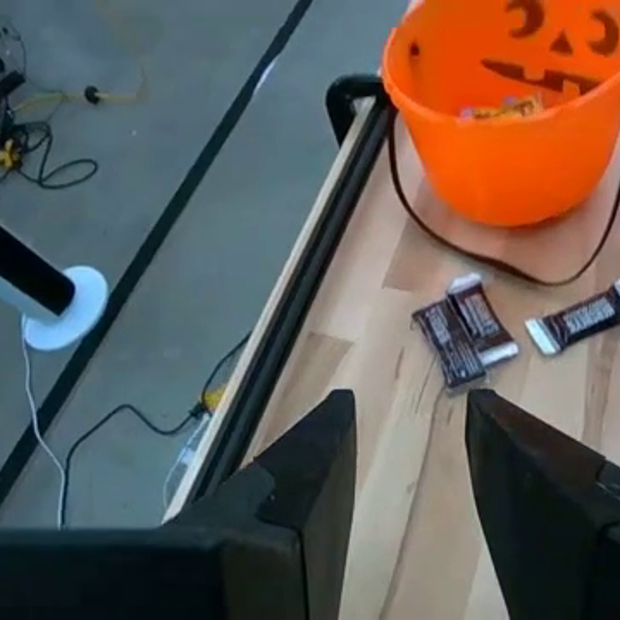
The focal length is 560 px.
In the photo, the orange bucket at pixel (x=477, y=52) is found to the right of the gripper.
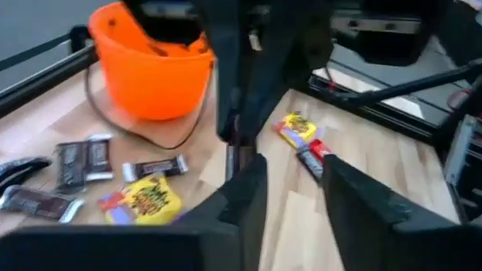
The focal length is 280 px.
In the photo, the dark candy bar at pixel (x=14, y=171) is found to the left of the gripper.
